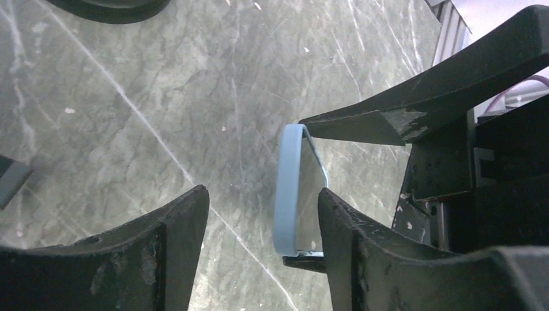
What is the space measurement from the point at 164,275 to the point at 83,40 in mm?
180

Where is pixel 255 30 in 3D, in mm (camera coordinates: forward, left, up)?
(266, 18, 121)

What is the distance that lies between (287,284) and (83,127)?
21.2 cm

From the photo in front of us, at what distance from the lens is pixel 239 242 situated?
0.239 metres

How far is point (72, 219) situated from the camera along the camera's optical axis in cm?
17.7

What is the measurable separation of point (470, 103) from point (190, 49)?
19.9 centimetres

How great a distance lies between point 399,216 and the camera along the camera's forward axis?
0.364 m

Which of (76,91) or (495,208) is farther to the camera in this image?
(76,91)

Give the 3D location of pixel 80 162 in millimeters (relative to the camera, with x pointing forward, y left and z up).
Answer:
(182, 127, -4)

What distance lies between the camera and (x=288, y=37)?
0.944 ft

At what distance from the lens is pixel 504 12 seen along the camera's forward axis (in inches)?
19.17

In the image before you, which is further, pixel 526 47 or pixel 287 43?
pixel 287 43

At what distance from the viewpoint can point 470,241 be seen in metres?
0.146

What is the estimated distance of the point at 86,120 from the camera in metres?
0.186

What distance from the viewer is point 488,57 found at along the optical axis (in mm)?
111

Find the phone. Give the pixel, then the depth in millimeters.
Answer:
(288, 188), 146 millimeters

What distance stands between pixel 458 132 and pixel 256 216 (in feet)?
0.549

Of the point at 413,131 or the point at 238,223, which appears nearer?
the point at 413,131
